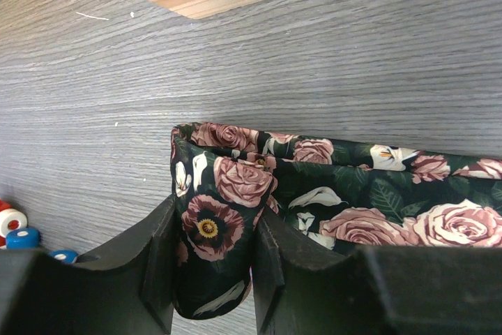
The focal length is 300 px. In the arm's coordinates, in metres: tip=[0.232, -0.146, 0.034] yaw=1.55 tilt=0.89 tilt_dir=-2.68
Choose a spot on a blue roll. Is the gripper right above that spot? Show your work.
Blue roll: pixel (22, 239)
Going straight down, the gripper lands at: (236, 196)
Error right in the picture ~ -0.222 m
Error up in the picture ~ -0.062 m
Picture right, in the arm's axes = (cos(yaw), sin(yaw)) = (cos(1.55), sin(1.55)) = (0.021, 1.000)
Picture up, in the arm's axes = (-sin(yaw), cos(yaw)) = (-1.000, 0.021)
Move = error right * picture right + error up * picture up = -0.222 * (0.021, 1.000) + (-0.062) * (-1.000, 0.021) = (0.057, -0.223) m
Target = tip + move = (0.232, -0.146) + (0.057, -0.223) = (0.289, -0.369) m
Length of the move = sqrt(0.057**2 + (-0.223)**2) = 0.230 m
Lined up (within 0.02 m)? 0.230 >= 0.02, so no
